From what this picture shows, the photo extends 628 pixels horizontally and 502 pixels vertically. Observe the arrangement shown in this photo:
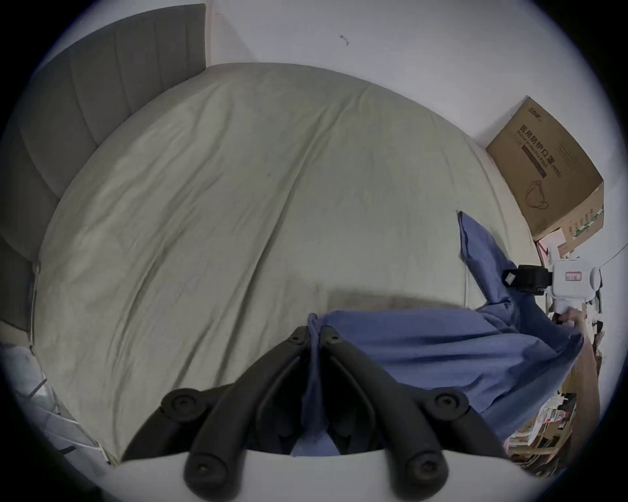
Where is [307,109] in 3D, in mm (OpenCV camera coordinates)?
(-13, -281, 297)

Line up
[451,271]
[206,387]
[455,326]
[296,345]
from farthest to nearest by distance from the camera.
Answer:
[451,271], [455,326], [206,387], [296,345]

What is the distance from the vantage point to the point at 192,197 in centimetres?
17.4

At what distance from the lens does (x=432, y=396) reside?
46 millimetres

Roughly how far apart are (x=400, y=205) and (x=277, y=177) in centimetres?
16.2

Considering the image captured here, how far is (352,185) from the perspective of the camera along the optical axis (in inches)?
8.79

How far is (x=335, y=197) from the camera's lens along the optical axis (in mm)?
209

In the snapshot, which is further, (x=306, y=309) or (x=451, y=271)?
(x=451, y=271)

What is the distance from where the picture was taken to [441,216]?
0.240 metres

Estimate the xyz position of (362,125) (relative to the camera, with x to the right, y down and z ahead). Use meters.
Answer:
(0.096, -0.251, 0.307)

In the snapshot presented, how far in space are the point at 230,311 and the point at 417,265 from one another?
0.652ft

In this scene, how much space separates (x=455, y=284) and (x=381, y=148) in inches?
9.81

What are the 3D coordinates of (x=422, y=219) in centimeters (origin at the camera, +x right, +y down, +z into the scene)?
(14.9, -4.5, 22.7)

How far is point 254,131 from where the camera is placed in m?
0.238

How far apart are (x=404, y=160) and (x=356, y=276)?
9.62 inches

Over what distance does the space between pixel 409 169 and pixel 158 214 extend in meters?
0.369

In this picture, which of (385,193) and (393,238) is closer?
(393,238)

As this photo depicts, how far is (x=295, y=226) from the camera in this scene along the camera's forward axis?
0.183 m

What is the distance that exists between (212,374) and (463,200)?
0.463 m

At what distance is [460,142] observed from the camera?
0.472m

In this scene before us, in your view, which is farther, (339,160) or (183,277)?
(339,160)

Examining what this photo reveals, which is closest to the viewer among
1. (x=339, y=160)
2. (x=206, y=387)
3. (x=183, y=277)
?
(x=206, y=387)

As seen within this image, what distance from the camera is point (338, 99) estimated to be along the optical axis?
0.355m
